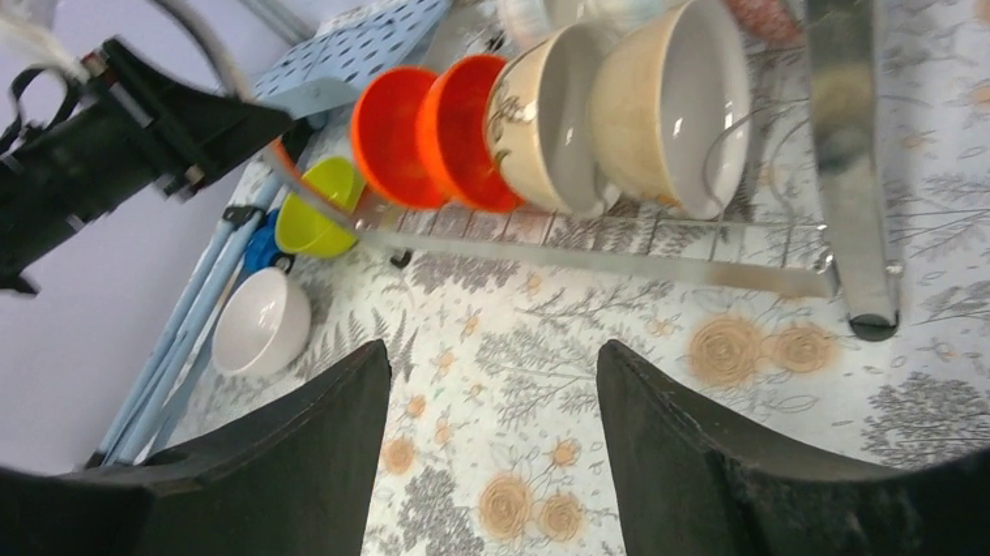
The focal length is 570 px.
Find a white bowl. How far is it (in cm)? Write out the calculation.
Location: (268, 291)
Endpoints: (222, 372), (299, 287)
Span in pixels = sqrt((299 - 222)^2 + (372 - 287)^2) = 115 px
Real span ≈ 11.7 cm
Distance from the camera = focal length * real span / span in pixels = 570 * 11.7 / 115 = 58.0 cm
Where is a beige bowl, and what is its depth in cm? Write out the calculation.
Location: (537, 123)
Endpoints: (547, 39), (554, 210)
Span in pixels = sqrt((554 - 547)^2 + (210 - 39)^2) = 171 px
Real span ≈ 9.5 cm
Distance from the camera = focal length * real span / span in pixels = 570 * 9.5 / 171 = 31.7 cm
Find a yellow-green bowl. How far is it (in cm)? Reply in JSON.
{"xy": [329, 174], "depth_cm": 61.1}
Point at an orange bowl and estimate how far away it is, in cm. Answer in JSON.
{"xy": [460, 167], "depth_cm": 36.6}
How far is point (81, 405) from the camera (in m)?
0.744
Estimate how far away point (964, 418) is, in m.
0.258
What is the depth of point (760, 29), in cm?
31.0
